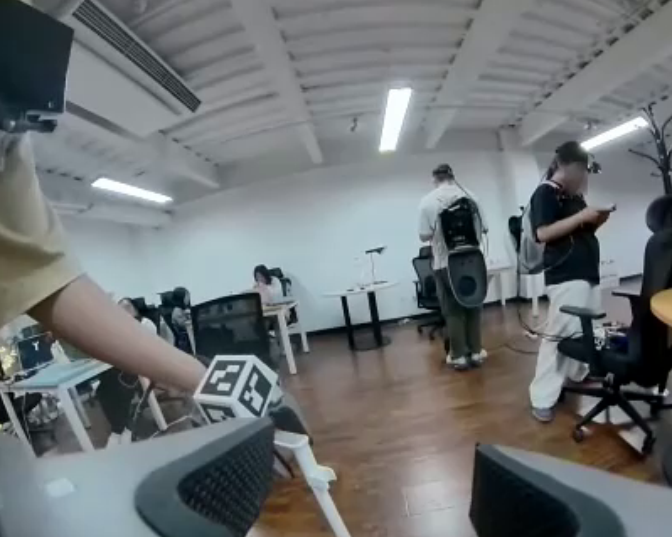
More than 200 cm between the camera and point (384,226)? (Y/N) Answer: Y
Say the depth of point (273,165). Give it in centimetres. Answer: Approx. 379.6 cm
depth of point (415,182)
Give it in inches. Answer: Approx. 142.0 in
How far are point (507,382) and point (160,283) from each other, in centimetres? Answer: Approx. 502.6 cm
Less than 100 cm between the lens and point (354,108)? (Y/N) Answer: N
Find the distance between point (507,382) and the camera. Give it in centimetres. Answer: Approx. 146.9 cm
